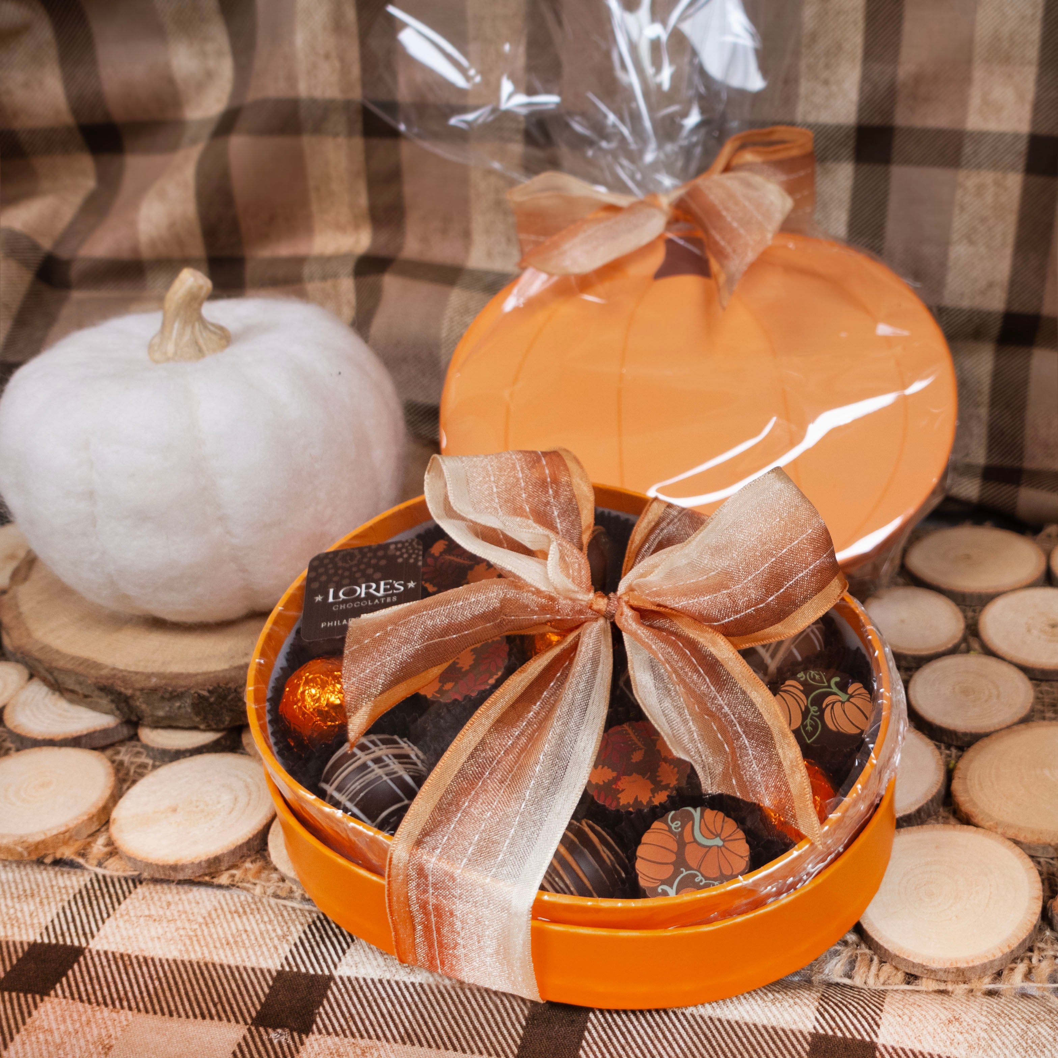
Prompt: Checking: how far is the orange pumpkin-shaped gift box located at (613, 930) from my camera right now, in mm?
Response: 391 mm

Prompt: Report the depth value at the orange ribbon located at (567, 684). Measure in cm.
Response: 41.6 cm

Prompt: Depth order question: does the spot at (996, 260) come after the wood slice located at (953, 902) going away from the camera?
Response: yes

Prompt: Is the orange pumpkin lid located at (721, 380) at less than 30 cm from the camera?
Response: no

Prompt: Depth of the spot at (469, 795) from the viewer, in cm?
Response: 40.2 cm

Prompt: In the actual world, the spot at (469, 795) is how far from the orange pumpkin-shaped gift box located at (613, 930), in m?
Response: 0.050 m

